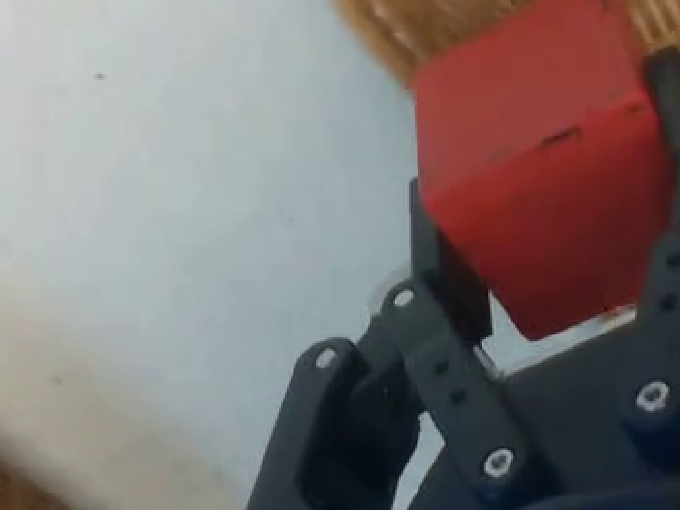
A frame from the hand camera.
Seen from the camera, the surface at [154, 415] lies at a depth of 50.5 cm.
The image puts the surface at [394, 212] at a depth of 43.9 cm.
Seen from the camera, the surface at [59, 412] lies at a depth of 50.3 cm.
The surface at [345, 183] sits 43.1 cm from the camera.
The distance from the surface at [394, 212] to the surface at [142, 353] is 12.3 cm.
The surface at [142, 353] has a depth from the camera of 48.3 cm.
The surface at [250, 140] appears at a camera distance of 42.2 cm.
The camera sees the surface at [266, 303] at a depth of 46.6 cm.
